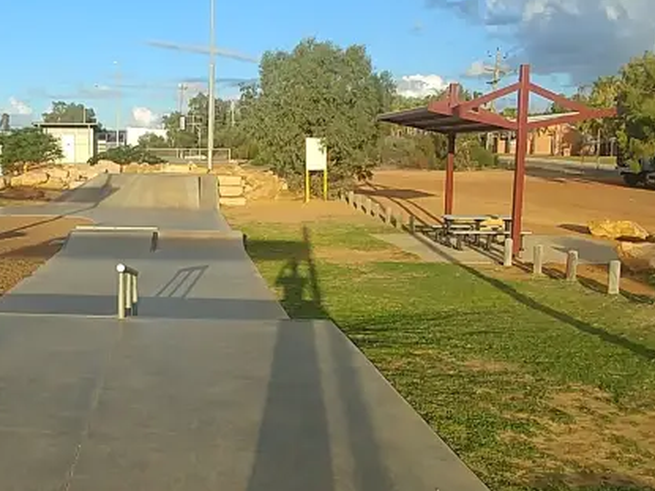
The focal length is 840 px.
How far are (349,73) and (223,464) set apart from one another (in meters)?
32.9

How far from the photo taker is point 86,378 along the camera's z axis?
6.56 meters

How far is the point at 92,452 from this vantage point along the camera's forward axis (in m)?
5.01

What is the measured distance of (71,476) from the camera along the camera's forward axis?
463 cm

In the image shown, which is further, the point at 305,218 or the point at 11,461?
the point at 305,218

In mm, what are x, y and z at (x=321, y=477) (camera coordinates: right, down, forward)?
(-47, 1323, 4898)

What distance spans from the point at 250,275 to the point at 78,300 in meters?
3.53

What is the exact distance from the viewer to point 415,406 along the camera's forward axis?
6.70 m

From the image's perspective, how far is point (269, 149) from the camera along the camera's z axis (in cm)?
3687

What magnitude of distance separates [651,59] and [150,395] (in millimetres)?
52752

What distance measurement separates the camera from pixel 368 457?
5.30 m

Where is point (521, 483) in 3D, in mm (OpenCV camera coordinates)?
(1116, 1393, 5185)

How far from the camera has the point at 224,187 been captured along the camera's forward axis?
3283 cm

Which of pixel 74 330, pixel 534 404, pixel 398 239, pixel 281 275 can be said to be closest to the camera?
pixel 534 404

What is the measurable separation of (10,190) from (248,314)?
85.2 ft

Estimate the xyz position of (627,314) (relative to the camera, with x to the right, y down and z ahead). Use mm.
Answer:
(3892, 904, 11767)

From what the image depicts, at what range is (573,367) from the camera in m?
8.35

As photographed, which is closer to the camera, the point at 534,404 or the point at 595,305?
the point at 534,404

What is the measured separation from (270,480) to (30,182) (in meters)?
34.4

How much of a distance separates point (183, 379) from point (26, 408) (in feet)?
4.50

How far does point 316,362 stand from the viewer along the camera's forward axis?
7605mm

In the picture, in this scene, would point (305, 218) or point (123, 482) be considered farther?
point (305, 218)

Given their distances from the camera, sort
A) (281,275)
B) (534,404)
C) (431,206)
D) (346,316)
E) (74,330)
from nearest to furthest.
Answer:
(534,404), (74,330), (346,316), (281,275), (431,206)
